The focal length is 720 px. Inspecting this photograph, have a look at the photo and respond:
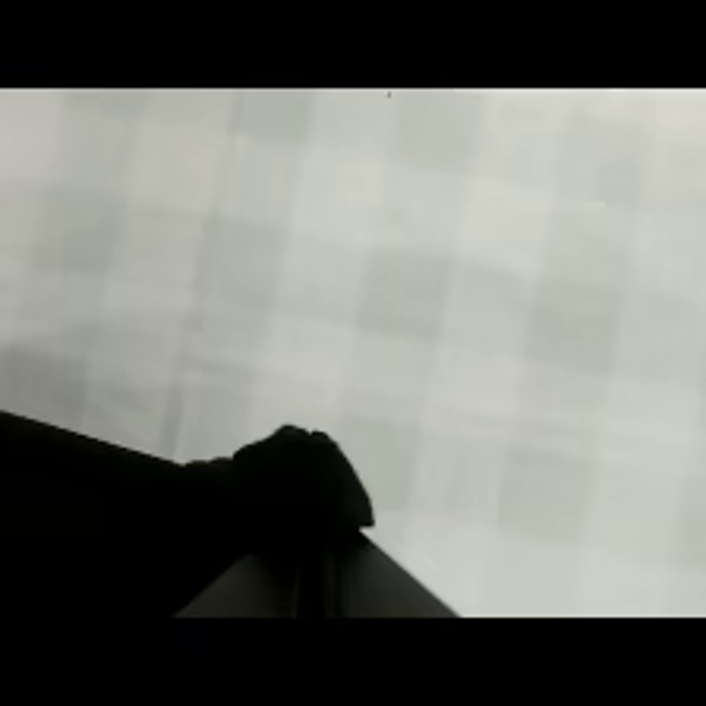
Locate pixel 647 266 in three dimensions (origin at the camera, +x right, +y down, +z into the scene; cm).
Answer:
(15.6, -5.8, 33.2)

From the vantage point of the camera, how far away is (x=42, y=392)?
0.340 metres

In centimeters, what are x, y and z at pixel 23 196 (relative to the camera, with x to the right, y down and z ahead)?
(-13.6, -9.4, 34.7)

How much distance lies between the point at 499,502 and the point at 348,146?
180mm

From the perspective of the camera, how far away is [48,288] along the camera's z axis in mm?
343

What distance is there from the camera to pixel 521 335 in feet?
1.087

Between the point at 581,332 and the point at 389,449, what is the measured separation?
10.3 centimetres

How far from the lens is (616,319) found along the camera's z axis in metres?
0.330

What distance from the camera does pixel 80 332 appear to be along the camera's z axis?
0.341 m

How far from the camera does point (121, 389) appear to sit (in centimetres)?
33.8

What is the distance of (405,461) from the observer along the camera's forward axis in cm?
32.9

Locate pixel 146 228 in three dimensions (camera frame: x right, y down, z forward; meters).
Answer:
(-0.076, -0.078, 0.344)

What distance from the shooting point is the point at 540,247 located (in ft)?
1.100

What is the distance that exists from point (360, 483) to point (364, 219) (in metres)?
0.124

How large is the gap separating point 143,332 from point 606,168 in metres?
0.229

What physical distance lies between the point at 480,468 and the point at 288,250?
0.440 feet

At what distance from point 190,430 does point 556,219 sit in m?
0.196

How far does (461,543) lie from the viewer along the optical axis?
1.063ft
